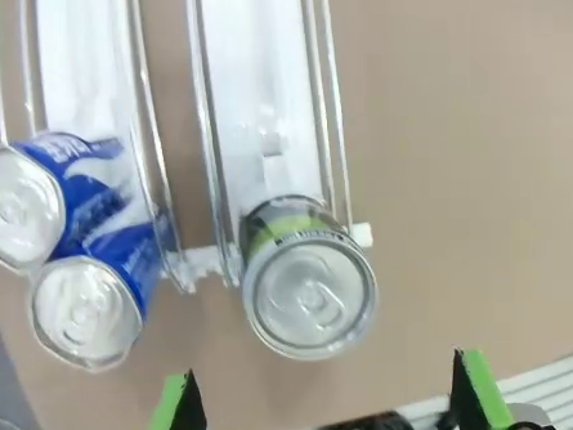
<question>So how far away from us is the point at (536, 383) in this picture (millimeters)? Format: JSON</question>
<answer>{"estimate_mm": 555}</answer>
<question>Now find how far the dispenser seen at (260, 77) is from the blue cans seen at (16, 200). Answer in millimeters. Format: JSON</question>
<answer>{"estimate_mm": 183}</answer>
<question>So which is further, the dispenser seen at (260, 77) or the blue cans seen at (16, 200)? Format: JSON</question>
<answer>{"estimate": "dispenser"}</answer>
